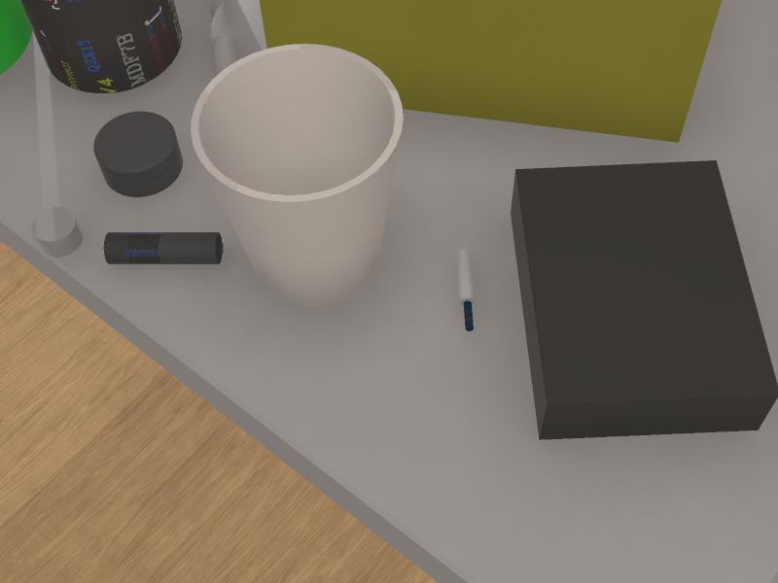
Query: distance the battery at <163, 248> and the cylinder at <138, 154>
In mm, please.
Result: 51 millimetres
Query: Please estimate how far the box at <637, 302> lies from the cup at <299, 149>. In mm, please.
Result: 158 millimetres
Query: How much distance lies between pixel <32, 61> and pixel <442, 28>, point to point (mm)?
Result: 221 millimetres
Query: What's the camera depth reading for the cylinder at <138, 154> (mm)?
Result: 483 millimetres
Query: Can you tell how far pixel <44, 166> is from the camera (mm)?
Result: 507 millimetres
